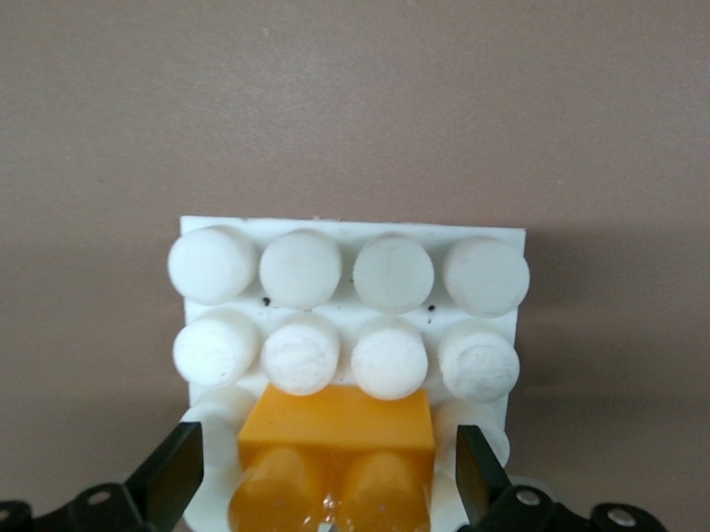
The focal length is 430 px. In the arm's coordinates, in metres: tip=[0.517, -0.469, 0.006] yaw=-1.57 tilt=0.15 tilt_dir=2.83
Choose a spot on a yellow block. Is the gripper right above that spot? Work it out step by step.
Yellow block: at (335, 438)
Where the gripper would land: (331, 433)
Error right in the picture ≈ 0.004 m
Error up in the picture ≈ 0.014 m
Picture right, in the arm's axes = (cos(yaw), sin(yaw)) = (cos(-1.57), sin(-1.57)) = (0.001, -1.000)
Picture up, in the arm's axes = (-sin(yaw), cos(yaw)) = (1.000, 0.001)
Move = error right · picture right + error up · picture up = 0.004 · (0.001, -1.000) + 0.014 · (1.000, 0.001) = (0.014, -0.004) m
New position = tip + move = (0.517, -0.469) + (0.014, -0.004) = (0.531, -0.473) m
Distance to move = √(0.014² + (-0.004)²) = 0.015 m
Lined up (within 0.02 m)? 0.015 < 0.02, so yes
